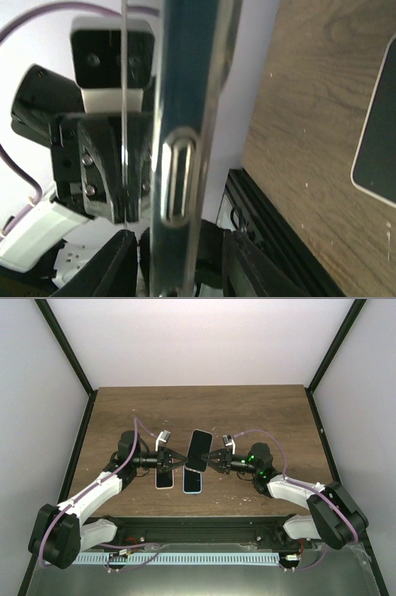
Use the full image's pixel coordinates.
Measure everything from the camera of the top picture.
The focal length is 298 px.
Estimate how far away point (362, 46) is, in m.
0.333
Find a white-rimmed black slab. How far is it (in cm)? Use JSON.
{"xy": [389, 121], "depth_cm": 26.5}
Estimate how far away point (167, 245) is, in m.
0.073
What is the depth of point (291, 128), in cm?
46.9
